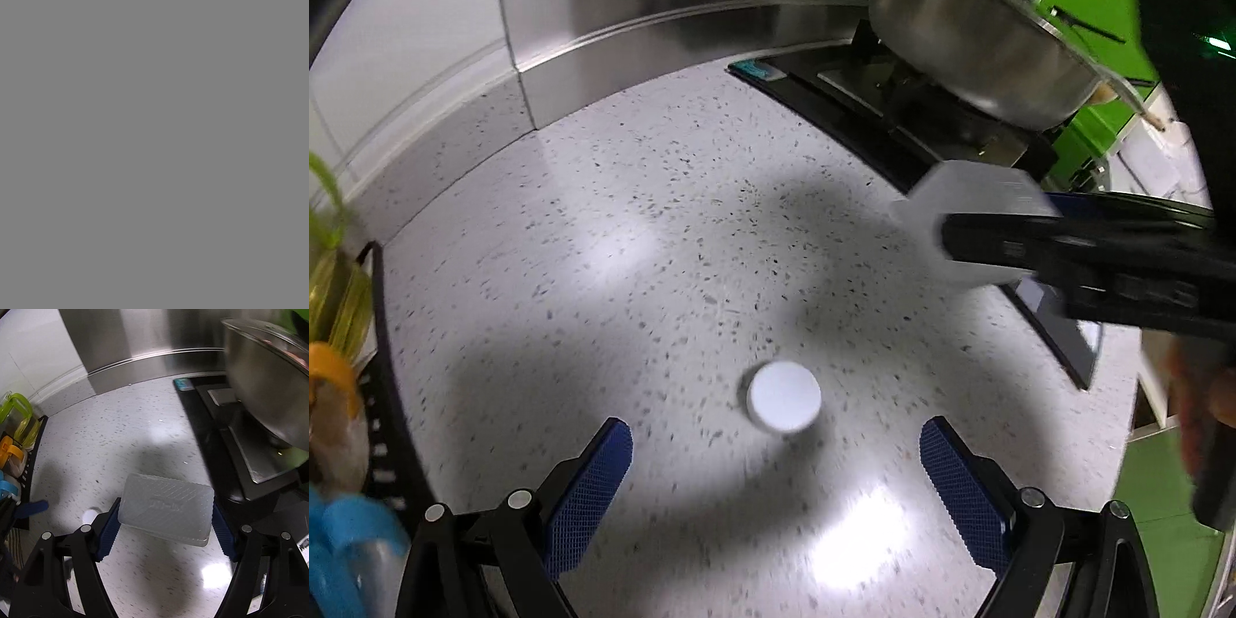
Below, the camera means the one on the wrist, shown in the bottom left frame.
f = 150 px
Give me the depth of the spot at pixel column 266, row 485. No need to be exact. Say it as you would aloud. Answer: fifteen centimetres
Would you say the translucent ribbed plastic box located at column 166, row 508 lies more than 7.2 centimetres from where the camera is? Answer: yes
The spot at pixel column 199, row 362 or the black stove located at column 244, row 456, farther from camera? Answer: the spot at pixel column 199, row 362
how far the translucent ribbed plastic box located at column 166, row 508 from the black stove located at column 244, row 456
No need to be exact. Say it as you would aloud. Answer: fourteen centimetres
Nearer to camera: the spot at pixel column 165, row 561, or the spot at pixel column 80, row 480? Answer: the spot at pixel column 165, row 561
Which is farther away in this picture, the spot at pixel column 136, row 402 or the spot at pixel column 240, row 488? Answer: the spot at pixel column 136, row 402
